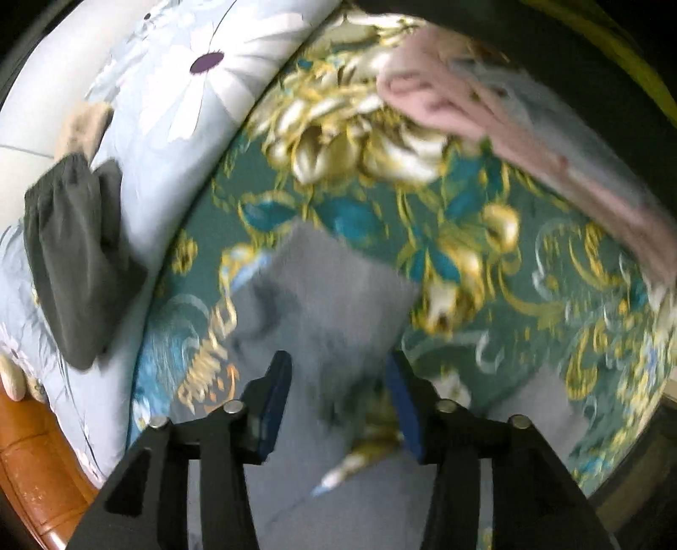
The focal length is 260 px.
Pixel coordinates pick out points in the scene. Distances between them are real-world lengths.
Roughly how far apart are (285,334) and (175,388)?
0.168m

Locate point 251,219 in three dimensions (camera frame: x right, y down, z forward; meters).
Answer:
(-0.073, -0.059, 0.207)

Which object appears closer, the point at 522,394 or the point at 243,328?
the point at 522,394

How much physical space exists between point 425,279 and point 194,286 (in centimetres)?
20.5

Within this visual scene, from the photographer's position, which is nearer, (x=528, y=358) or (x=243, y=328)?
(x=528, y=358)

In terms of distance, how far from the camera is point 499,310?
15.8 centimetres

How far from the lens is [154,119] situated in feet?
0.623

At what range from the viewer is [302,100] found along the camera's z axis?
0.653 feet

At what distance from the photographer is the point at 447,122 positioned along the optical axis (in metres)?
0.155

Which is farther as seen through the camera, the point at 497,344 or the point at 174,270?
the point at 174,270

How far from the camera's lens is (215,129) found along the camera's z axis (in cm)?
21.0

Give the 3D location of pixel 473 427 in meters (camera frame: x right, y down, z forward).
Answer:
(0.041, 0.042, 0.063)

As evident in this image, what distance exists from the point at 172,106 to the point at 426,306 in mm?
317

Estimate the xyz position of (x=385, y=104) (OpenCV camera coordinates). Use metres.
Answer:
(0.040, -0.157, 0.178)

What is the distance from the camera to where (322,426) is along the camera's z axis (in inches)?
7.38

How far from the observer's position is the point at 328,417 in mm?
186

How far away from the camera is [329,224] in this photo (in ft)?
0.621

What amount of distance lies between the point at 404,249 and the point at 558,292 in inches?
5.06

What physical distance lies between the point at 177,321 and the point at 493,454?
0.277m

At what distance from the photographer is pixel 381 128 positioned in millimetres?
179

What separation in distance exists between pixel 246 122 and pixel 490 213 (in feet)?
0.809
